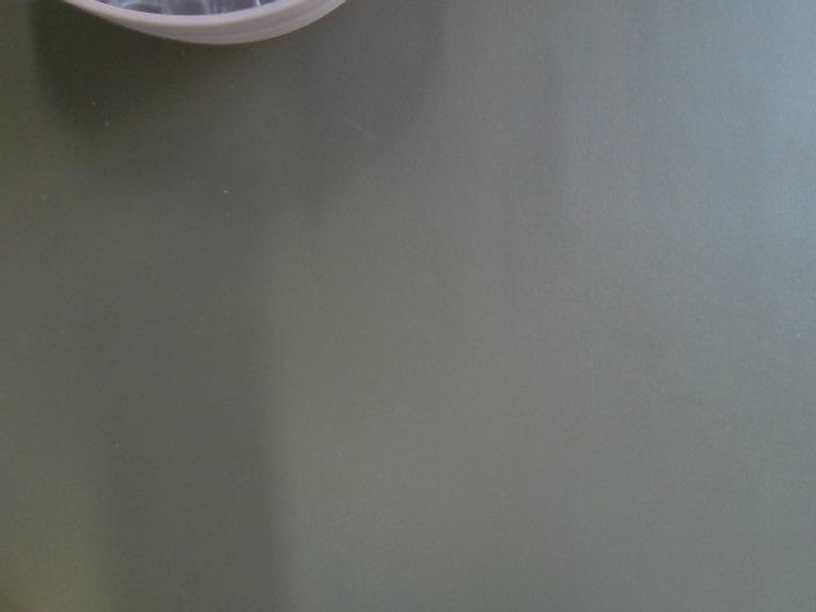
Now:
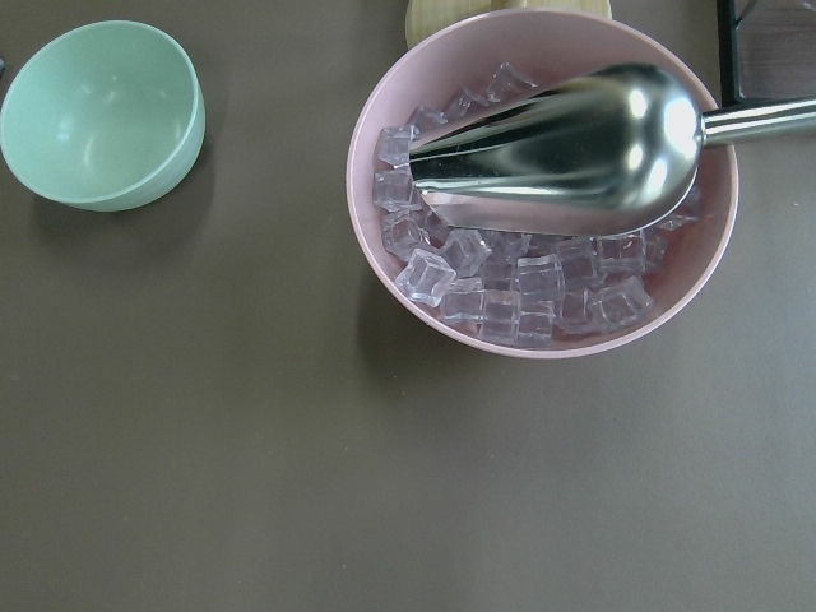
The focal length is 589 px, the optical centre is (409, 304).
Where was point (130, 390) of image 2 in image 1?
out of view
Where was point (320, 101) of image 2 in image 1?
out of view
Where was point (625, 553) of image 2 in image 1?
[383, 284]
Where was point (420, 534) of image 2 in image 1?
[149, 288]
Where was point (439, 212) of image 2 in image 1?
out of view
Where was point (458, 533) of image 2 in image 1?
[194, 282]
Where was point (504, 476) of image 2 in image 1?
[243, 213]
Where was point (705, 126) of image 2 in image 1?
out of view
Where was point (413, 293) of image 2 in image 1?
out of view
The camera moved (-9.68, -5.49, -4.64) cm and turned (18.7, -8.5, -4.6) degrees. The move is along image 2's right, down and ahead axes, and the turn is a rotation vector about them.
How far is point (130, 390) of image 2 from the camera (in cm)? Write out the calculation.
In image 1: out of view, so can't triangulate
Depth ≈ 38.8 cm
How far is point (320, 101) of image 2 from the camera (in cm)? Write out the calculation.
In image 1: out of view, so can't triangulate
Depth ≈ 43.2 cm
